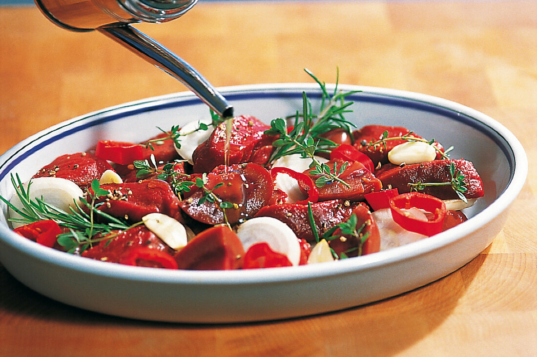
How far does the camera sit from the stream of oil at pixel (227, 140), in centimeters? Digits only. 55.8
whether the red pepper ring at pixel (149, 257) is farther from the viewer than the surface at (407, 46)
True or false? false
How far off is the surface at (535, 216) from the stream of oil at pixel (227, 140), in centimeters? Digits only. 20.9
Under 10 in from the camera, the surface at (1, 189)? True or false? false
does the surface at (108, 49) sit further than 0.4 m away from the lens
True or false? true
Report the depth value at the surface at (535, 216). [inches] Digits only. 23.1
